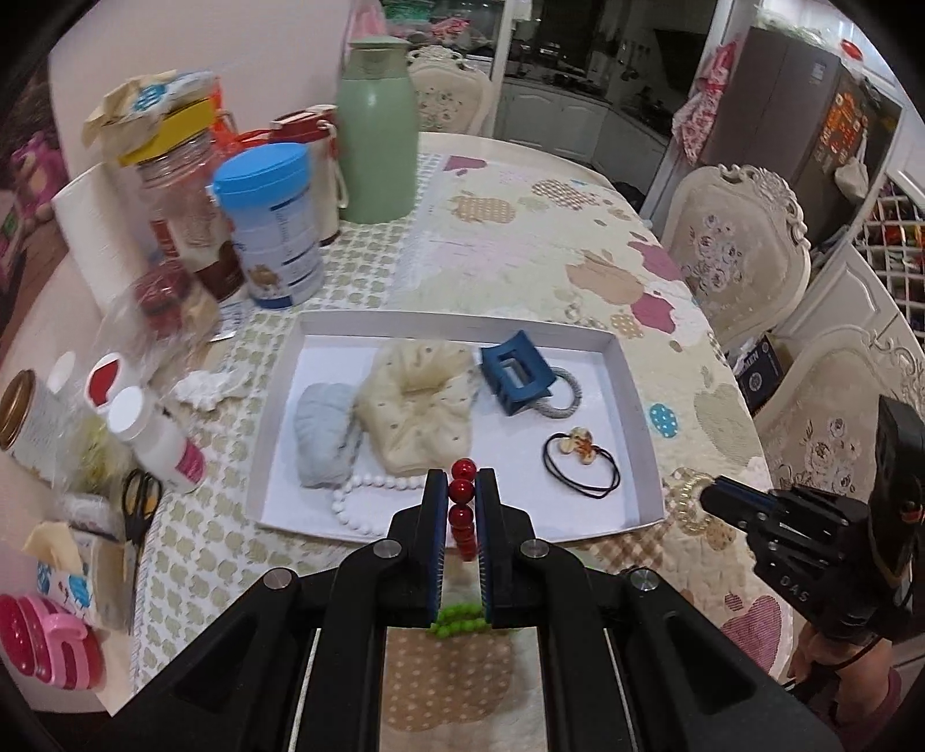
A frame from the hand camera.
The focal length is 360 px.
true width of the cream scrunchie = 9.1 cm
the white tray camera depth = 34.3 cm
